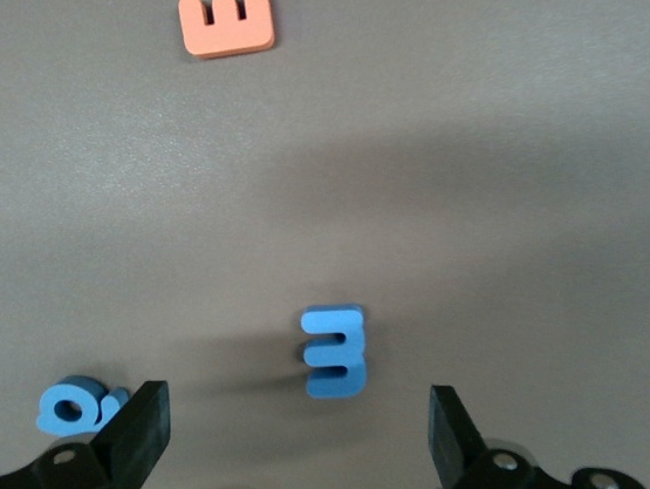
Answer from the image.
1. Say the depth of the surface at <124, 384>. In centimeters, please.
approx. 19.1 cm
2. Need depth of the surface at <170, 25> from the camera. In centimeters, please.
approx. 16.5 cm
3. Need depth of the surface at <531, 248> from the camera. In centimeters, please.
approx. 17.9 cm
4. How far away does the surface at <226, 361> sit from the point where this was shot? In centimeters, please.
approx. 18.9 cm
